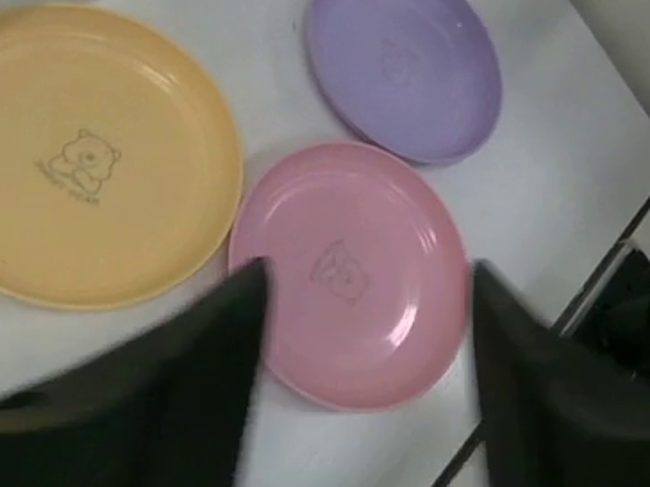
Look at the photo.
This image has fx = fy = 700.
[request] Is a rightward move of the yellow-orange plate seen at column 68, row 152 required to bring it in line with the stationary gripper?
[A] Yes
[B] No
[reply] A
[request] In image coordinates, must the yellow-orange plate seen at column 68, row 152 move up or down to reach the pink plate seen at column 363, row 247?
[A] up
[B] down
[reply] B
[request] fingertips short of the yellow-orange plate seen at column 68, row 152 after moving the gripper 11 cm forward?
[A] No
[B] Yes
[reply] B
[request] Horizontal direction for moving the pink plate seen at column 363, row 247 to the yellow-orange plate seen at column 68, row 152? (left/right)
[A] left
[B] right
[reply] A
